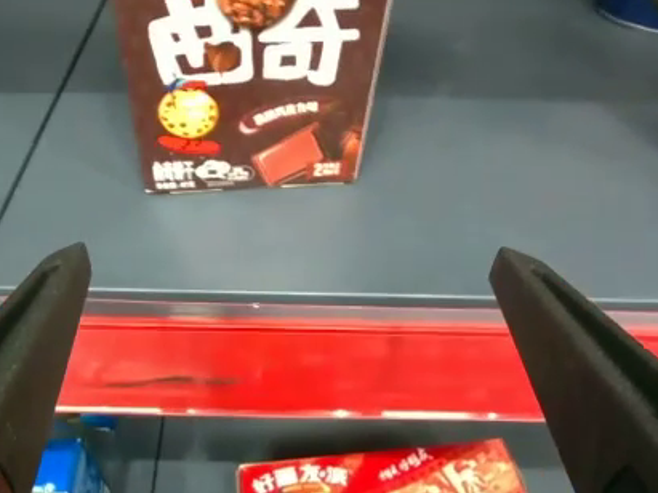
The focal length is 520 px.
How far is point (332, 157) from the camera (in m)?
0.219
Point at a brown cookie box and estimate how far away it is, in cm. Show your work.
Pixel: (268, 52)
Edge pixels: (128, 91), (372, 91)
Size in the image = 372 - 128 = 244 px
True size ≈ 9.0 cm
Distance = focal length × true size / size in the image = 520 × 9.0 / 244 = 19.2 cm
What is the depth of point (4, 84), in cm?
28.2
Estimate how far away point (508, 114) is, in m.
0.264
